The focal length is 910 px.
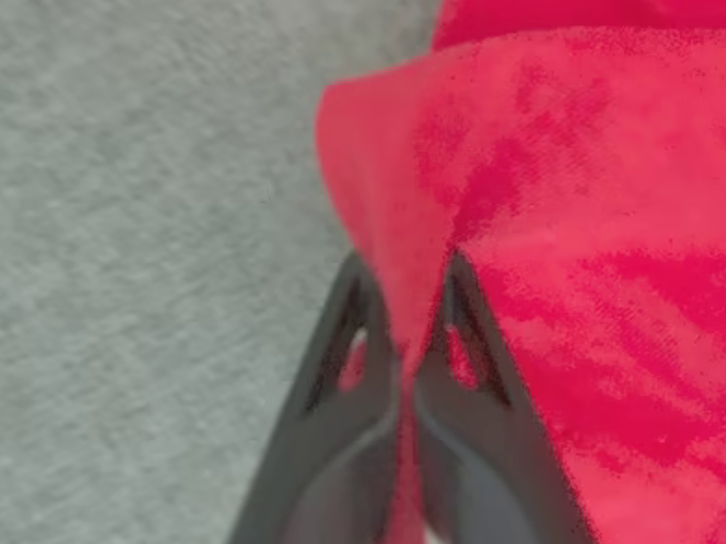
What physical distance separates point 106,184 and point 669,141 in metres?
0.069

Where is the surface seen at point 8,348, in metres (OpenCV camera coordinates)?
(-0.045, 0.010, 0.118)

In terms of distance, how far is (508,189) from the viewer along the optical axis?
108 millimetres

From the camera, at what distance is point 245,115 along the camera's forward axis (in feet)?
0.367

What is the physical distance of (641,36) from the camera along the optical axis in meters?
0.107

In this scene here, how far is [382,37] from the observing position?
0.362 ft

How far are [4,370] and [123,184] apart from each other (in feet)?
0.096

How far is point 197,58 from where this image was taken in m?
0.110

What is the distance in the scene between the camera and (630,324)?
118 mm

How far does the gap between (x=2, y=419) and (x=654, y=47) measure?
9.5 centimetres

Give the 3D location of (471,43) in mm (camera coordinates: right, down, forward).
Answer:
(13, -27, 104)

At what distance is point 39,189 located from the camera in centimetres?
11.3

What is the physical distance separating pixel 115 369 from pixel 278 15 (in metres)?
0.050

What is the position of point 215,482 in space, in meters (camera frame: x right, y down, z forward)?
(-0.019, 0.028, 0.123)

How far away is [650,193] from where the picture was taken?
0.110m

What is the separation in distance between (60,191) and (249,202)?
23 mm

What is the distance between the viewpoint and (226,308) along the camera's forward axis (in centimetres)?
11.7

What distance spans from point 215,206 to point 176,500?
4.0cm
